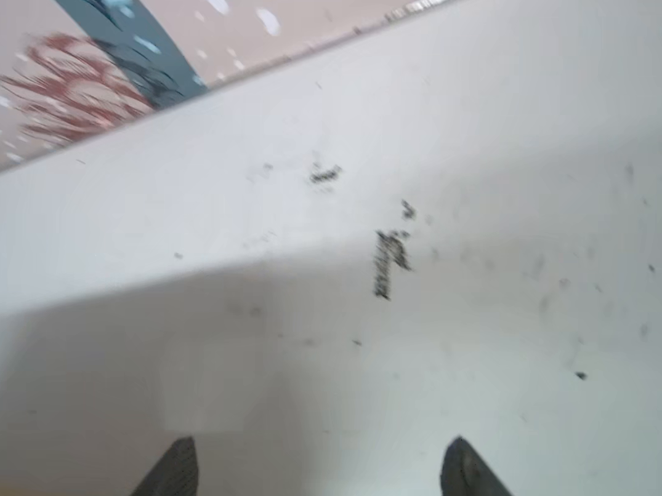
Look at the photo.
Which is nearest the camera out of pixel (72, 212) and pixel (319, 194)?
pixel (319, 194)
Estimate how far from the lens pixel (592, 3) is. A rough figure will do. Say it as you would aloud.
thirty centimetres
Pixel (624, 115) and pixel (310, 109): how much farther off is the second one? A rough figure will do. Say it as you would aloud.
twelve centimetres
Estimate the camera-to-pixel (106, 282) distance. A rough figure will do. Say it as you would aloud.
forty centimetres
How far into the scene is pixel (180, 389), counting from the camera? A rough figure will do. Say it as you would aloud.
thirty-one centimetres
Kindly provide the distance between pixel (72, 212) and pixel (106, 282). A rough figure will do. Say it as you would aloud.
thirteen centimetres
